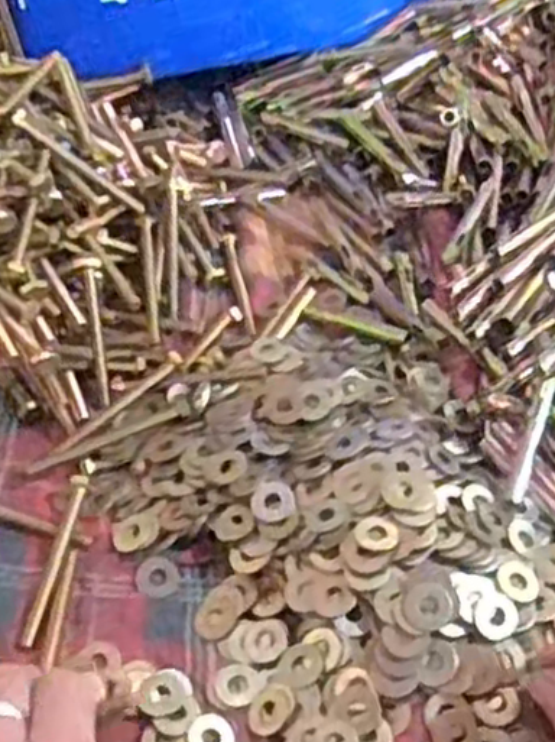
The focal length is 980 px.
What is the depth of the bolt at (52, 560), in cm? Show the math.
Opposite edges: (82, 473), (26, 648)
Actual size ≈ 8.5 cm
Apparent size = sqrt((82 - 26)^2 + (648 - 473)^2) = 184 px
Depth = focal length * actual size / apparent size = 980 * 8.5 / 184 = 45.3 cm
